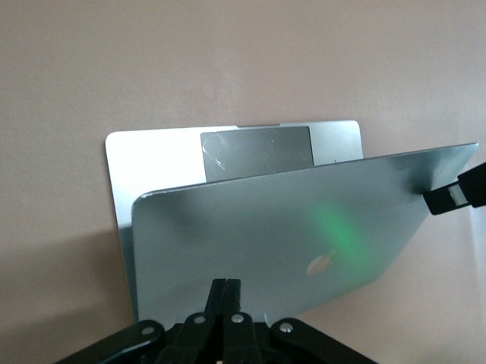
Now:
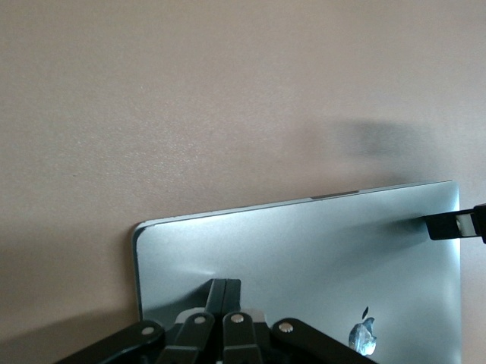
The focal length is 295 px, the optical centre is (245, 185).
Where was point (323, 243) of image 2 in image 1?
[250, 160]
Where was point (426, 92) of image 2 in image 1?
[346, 51]
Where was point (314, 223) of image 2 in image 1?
[241, 145]
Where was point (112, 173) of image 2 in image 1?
[93, 105]
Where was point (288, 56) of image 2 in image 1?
[218, 27]
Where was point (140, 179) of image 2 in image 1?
[111, 109]
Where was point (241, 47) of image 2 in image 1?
[180, 22]
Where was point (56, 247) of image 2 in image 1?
[61, 148]
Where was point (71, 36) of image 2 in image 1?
[62, 19]
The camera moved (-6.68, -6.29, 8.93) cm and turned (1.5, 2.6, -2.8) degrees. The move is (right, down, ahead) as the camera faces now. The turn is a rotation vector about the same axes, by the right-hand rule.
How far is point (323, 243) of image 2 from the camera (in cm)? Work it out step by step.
Match in image 1: (250, 160)
Lens distortion: small
Corrected for the turn = (250, 160) rotated by (-1.5, -2.6, 2.8) degrees = (238, 168)
Shift in x = 238 − 323 = -85 px
Pixels from centre = 238 − 245 = -7 px
Depth = (focal length × move right − pixels from centre × move ahead) ÷ shift = (295 × (-6.68) − (-7) × 8.93) ÷ (-85) = (-1970.6 − (-62.51)) ÷ (-85) = -1908.09 ÷ (-85) = 22.4 cm
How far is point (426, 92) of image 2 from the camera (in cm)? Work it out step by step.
Match in image 1: (346, 51)
Lens distortion: small
Corrected for the turn = (346, 51) rotated by (-1.5, -2.6, 2.8) degrees = (336, 67)
Shift in x = 336 − 426 = -90 px
Pixels from centre = 336 − 245 = 91 px
Depth = (focal length × move right − pixels from centre × move ahead) ÷ shift = (295 × (-6.68) − 91 × 8.93) ÷ (-90) = (-1970.6 − 812.63) ÷ (-90) = -2783.23 ÷ (-90) = 30.9 cm
